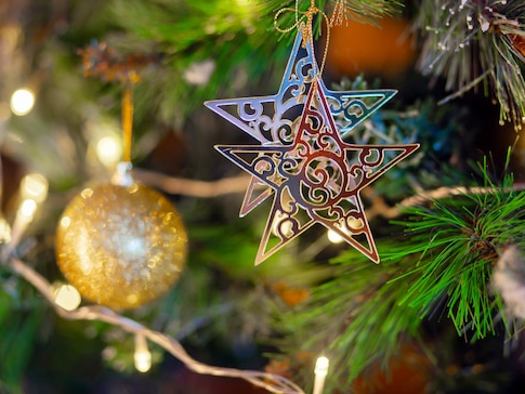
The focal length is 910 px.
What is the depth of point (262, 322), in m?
0.450
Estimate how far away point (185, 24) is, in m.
0.427
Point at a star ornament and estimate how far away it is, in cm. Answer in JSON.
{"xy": [317, 178], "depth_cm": 37.3}
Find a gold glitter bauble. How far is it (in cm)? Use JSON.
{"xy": [120, 245], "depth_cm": 40.5}
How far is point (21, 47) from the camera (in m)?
0.540
